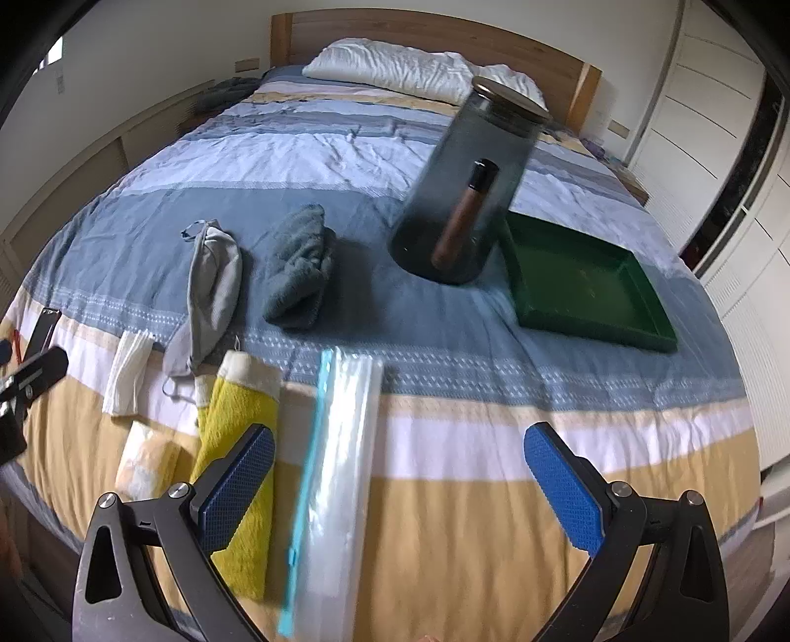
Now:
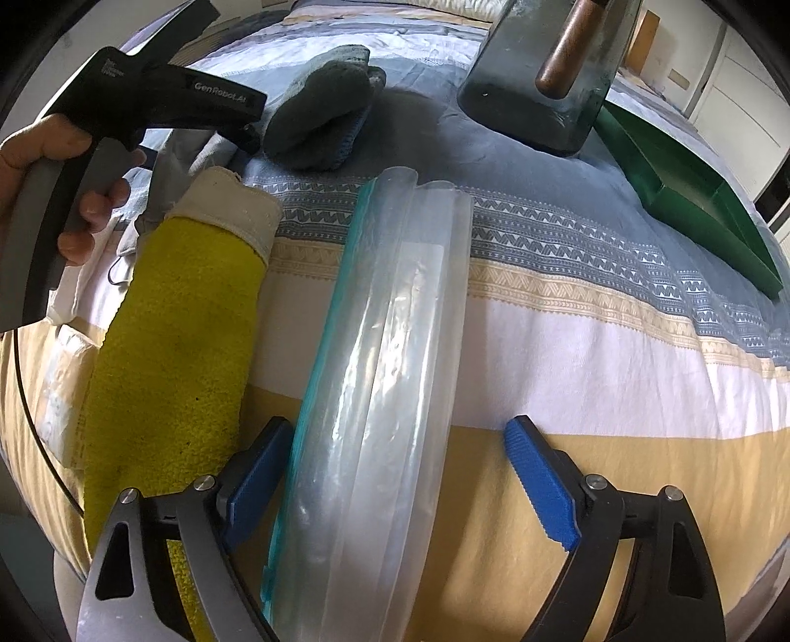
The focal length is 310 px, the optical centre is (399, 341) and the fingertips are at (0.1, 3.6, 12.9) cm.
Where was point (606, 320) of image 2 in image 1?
[459, 420]
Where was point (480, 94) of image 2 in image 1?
[402, 248]
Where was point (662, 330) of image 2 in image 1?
[508, 417]
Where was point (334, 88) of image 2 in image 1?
[304, 282]
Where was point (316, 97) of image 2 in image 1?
[292, 289]
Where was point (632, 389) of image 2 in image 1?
[476, 455]
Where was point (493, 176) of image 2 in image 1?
[401, 332]
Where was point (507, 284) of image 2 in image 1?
[400, 406]
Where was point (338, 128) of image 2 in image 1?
[307, 301]
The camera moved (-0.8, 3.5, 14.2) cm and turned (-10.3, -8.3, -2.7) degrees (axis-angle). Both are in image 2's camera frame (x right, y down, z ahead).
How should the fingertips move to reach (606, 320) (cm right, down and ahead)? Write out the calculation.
Match in image 1: (459, 420)
Lens distortion: too large to triangulate
Depth by eye ≈ 12.4 cm
Right of the camera ≈ 9.9 cm
Down from the camera ≈ -1.0 cm
Offset = (right, down, depth) - fingertips = (9.9, -1.0, 12.4) - (0.1, 3.6, 12.9) = (9.8, -4.6, -0.5) cm
Would the fingertips close on that exact spot? no
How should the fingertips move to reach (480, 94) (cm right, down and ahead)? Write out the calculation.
Match in image 1: (402, 248)
Lens distortion: too large to triangulate
Depth by eye ≈ 19.3 cm
Right of the camera ≈ 6.9 cm
Down from the camera ≈ -21.1 cm
Offset = (right, down, depth) - fingertips = (6.9, -21.1, 19.3) - (0.1, 3.6, 12.9) = (6.8, -24.7, 6.4) cm
Would the fingertips close on that exact spot? no
